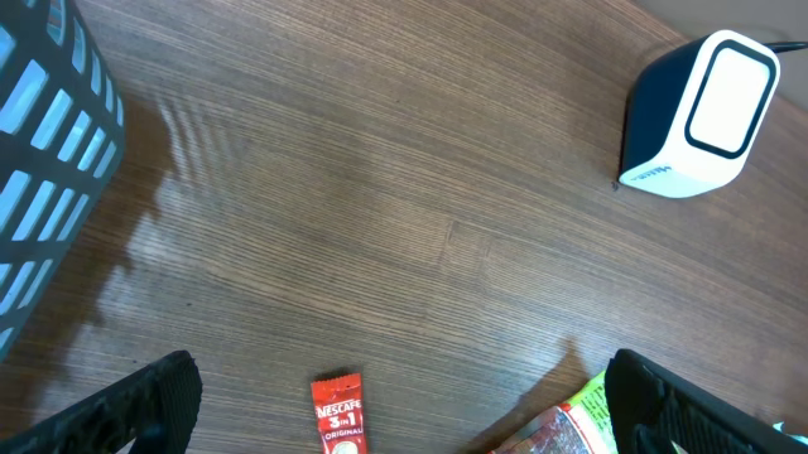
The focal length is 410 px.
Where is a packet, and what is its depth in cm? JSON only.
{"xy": [335, 392], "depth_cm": 28.4}
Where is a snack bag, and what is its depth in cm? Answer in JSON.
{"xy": [571, 429], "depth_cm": 34.2}
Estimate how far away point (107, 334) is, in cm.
25.3
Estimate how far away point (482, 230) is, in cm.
33.9
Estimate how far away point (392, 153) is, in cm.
32.2
